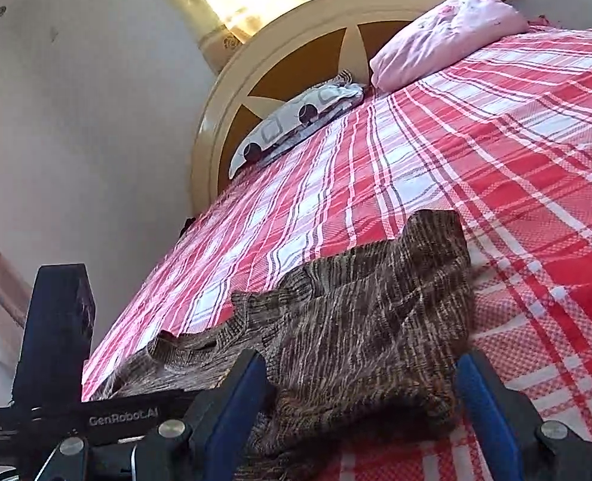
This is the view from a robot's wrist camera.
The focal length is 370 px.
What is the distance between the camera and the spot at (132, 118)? Its depth is about 192.6 cm.
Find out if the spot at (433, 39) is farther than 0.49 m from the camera Yep.
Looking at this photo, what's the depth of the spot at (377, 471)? 12.6 cm, roughly.
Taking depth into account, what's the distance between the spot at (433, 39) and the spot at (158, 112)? Roughly 149.9 cm in a straight line.
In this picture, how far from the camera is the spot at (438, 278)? It's 19.5 cm away.
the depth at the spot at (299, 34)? I'd estimate 149.3 cm.
